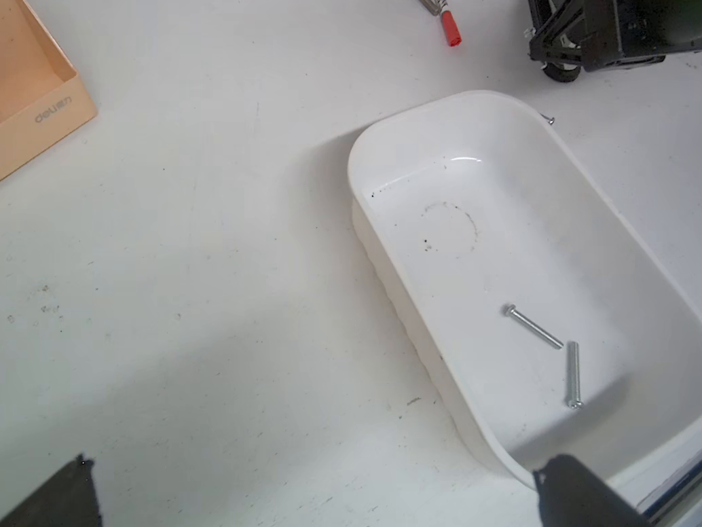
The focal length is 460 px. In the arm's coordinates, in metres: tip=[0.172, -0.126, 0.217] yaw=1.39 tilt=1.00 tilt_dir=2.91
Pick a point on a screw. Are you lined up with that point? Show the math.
Screw: pixel (510, 308)
Going straight down, the gripper lands at: (299, 494)
Offset right in the picture ≈ 0.153 m
Offset up in the picture ≈ 0.110 m
Picture right, in the arm's axes = (cos(yaw), sin(yaw)) = (cos(1.39), sin(1.39)) = (0.180, 0.984)
Picture up, in the arm's axes = (-sin(yaw), cos(yaw)) = (-0.984, 0.180)
Move = offset right × picture right + offset up × picture up = 0.153 × (0.180, 0.984) + 0.110 × (-0.984, 0.180) = (-0.081, 0.170) m
Goal = tip + move = (0.172, -0.126) + (-0.081, 0.170) = (0.091, 0.044) m
Distance to move = √((-0.081)² + 0.170²) = 0.188 m
Lined up (within 0.02 m)? 0.188 ≥ 0.02, so no
